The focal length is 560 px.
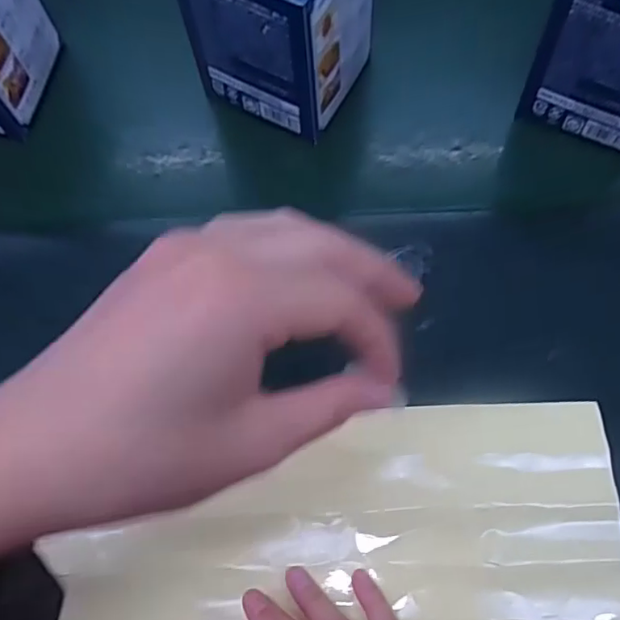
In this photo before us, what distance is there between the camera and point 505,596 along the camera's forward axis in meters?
0.25

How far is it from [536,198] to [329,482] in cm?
27.5

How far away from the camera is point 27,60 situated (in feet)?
1.30

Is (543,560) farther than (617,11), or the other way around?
(617,11)

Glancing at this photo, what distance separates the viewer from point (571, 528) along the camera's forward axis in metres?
0.26

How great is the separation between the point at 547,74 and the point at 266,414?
11.83 inches

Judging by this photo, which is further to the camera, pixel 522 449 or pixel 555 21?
pixel 555 21

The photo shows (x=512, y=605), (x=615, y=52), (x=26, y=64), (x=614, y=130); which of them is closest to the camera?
(x=512, y=605)

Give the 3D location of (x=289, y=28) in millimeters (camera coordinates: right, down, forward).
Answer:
(-8, -134, 320)

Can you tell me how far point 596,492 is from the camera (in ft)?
0.87

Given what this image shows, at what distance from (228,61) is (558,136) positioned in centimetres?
21.0

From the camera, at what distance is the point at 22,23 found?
0.39m

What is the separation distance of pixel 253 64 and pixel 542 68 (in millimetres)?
166

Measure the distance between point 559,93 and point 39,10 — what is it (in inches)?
12.67

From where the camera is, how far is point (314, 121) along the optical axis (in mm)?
372

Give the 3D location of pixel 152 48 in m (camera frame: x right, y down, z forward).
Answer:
(-0.126, -0.204, 0.534)

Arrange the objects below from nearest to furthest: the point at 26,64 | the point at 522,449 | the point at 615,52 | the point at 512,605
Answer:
the point at 512,605 < the point at 522,449 < the point at 615,52 < the point at 26,64

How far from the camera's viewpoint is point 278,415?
0.15 m

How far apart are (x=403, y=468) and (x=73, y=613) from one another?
189 mm

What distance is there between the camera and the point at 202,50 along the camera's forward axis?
37.3 cm

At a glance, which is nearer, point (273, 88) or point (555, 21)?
point (555, 21)

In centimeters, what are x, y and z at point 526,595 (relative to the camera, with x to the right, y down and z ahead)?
(11.1, 14.6, 25.2)

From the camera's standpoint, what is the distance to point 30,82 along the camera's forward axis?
1.306ft
